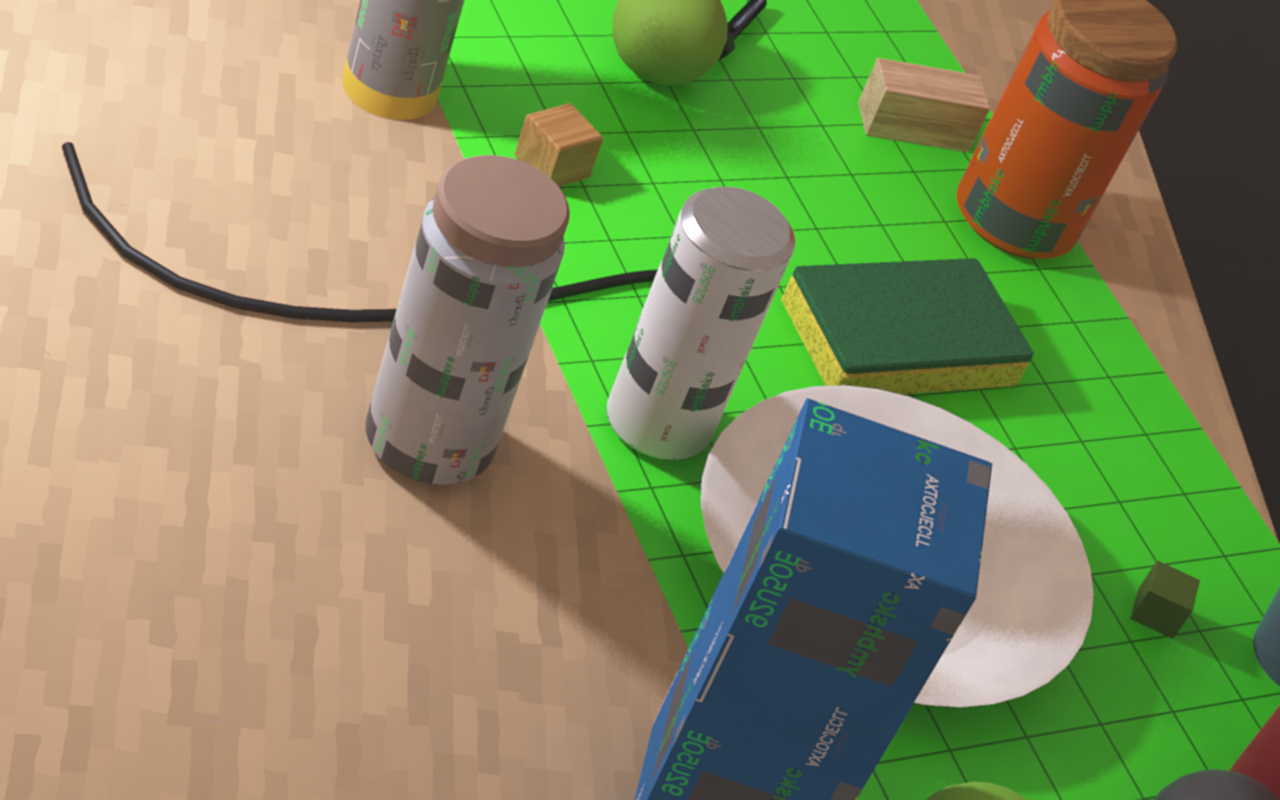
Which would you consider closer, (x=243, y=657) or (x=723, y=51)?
(x=243, y=657)

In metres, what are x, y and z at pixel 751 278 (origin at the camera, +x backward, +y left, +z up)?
(-1.021, -0.049, 0.053)

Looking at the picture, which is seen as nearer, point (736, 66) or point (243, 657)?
point (243, 657)

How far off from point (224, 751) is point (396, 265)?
30.7cm

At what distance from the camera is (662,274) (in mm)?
1047

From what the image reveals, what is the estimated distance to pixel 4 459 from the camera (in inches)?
39.31

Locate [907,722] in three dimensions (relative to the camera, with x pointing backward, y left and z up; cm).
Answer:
(-103.6, -11.9, -14.3)

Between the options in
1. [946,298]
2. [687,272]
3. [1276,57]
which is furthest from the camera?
[1276,57]

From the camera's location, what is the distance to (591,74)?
130.1 cm

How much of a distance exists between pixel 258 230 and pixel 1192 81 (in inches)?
81.57

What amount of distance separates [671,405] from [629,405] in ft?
0.078

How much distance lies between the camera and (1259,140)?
2930 millimetres

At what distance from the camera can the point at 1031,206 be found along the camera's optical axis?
1.261 metres

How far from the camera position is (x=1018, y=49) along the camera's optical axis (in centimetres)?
143.9

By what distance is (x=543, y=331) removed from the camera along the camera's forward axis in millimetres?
1146

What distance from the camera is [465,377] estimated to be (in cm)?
100.1

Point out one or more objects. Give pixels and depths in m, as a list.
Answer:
- block [923, 105]: 1.319 m
- box [824, 616]: 0.829 m

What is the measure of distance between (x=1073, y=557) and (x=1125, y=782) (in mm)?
114
